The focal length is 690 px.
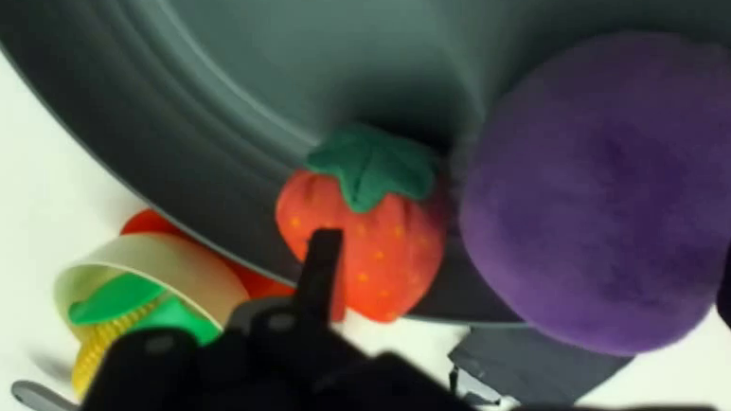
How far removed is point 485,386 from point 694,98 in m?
0.172

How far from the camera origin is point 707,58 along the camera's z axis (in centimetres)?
15.1

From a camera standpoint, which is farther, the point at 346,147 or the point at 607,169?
the point at 346,147

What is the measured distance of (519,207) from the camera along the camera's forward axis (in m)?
0.160

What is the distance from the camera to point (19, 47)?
203mm

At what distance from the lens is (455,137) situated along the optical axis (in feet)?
0.708

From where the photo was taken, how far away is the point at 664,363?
258mm

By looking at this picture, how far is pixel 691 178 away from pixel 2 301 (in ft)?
1.107

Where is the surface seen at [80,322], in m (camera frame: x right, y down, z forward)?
(-0.107, 0.043, 0.269)

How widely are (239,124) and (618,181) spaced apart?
0.424 feet

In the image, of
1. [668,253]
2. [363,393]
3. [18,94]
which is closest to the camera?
[363,393]

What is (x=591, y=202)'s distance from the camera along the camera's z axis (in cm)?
15.0

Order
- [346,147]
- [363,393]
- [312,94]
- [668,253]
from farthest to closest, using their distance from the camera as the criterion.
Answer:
[312,94] → [346,147] → [668,253] → [363,393]

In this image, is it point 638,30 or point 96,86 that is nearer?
point 638,30

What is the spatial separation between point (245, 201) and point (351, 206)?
0.194ft

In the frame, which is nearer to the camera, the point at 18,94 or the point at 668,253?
the point at 668,253

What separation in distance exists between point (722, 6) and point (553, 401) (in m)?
0.170

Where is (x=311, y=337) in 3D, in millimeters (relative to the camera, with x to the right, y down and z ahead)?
(-9, 21, 114)

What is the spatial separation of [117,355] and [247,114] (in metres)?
0.131

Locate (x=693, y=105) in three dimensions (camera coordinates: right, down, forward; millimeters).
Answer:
(70, -21, 144)

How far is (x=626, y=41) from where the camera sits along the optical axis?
0.163 meters

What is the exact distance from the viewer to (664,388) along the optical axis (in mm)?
266

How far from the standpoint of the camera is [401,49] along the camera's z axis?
0.202m
